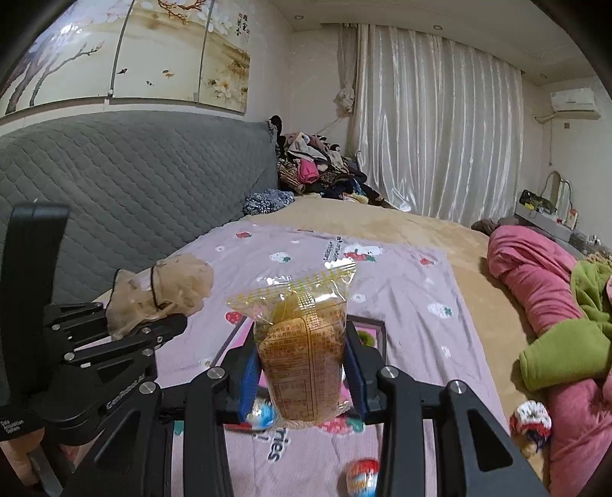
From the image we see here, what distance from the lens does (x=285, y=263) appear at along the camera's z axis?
2.488 ft

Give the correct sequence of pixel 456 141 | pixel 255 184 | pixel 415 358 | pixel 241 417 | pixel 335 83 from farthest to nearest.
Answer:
1. pixel 335 83
2. pixel 456 141
3. pixel 255 184
4. pixel 415 358
5. pixel 241 417

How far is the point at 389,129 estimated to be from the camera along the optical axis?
2076mm

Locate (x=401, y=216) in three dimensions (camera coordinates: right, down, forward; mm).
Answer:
(634, -332, 1410)

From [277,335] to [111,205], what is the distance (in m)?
0.800

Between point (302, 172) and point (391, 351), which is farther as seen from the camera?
point (302, 172)

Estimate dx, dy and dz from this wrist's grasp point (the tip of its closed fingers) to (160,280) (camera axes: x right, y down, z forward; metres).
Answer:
(-0.105, -0.027, 0.018)

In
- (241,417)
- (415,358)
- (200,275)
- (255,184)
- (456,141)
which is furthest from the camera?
(456,141)

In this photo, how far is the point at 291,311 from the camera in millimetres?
102

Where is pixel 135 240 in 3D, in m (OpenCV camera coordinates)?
(-0.591, -0.095, 0.669)

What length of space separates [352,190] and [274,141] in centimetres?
78.3

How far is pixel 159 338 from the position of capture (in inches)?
5.51

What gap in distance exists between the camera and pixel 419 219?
1389mm

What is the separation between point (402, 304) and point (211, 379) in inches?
23.27

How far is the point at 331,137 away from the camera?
2.394 meters

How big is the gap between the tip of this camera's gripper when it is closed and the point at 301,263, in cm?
63.7

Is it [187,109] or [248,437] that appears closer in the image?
[248,437]

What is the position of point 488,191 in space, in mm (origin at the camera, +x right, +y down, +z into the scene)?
(2223, -910, 2069)

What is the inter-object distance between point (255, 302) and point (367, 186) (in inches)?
90.35

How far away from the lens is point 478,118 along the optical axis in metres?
1.701

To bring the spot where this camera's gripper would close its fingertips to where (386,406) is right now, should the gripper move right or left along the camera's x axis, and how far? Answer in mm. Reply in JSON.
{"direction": "right", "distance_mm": 25}

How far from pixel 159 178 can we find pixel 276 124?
1.410 m

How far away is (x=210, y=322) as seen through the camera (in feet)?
1.659

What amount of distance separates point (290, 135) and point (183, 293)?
222.2cm

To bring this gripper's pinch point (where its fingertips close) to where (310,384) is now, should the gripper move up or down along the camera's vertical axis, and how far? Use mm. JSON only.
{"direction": "down", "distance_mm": 22}

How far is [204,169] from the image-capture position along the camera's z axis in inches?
38.79
